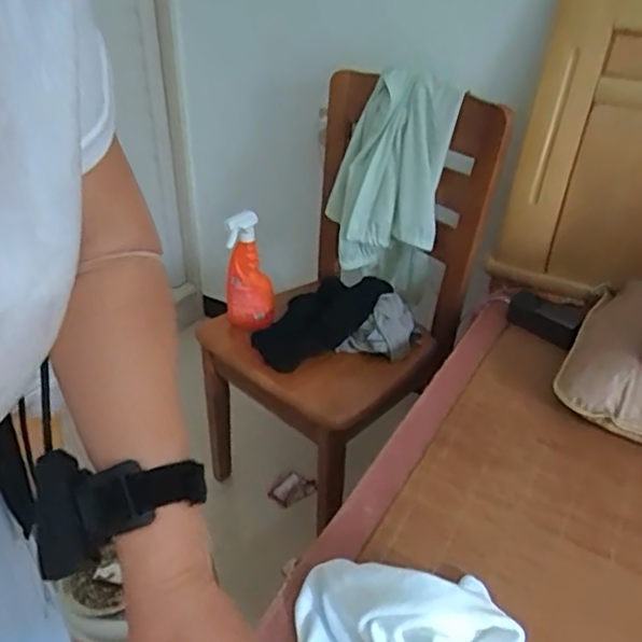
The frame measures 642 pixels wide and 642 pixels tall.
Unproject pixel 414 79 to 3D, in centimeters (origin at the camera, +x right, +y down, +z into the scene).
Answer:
(18.0, -46.8, 125.8)

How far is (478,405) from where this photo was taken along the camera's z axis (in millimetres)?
1073

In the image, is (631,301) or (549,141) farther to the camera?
(549,141)

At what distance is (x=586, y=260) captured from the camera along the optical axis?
131.3 centimetres

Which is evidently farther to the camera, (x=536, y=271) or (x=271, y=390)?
(x=536, y=271)

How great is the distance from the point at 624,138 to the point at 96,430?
1.168 metres

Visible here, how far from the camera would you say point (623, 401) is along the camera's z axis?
97.3 centimetres

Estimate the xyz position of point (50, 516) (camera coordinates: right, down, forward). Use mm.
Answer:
(-157, 113, 377)

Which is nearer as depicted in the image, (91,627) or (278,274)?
(91,627)

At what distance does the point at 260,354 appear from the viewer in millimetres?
1288

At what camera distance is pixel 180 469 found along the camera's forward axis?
0.362m

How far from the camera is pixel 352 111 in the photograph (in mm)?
1362

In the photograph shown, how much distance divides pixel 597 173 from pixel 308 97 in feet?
2.394

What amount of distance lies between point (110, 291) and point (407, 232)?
39.16 inches

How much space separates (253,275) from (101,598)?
2.114 ft

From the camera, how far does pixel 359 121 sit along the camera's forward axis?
1.350 meters

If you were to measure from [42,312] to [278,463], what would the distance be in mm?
1372

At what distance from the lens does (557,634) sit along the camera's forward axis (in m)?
0.740

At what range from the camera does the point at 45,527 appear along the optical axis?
378 mm

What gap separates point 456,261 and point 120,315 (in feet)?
3.347

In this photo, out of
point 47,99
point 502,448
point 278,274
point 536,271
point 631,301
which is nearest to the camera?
point 47,99

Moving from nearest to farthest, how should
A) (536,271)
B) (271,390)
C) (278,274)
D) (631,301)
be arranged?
(631,301) < (271,390) < (536,271) < (278,274)

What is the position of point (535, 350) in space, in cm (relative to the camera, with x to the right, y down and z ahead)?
(39.2, 5.4, 118.6)
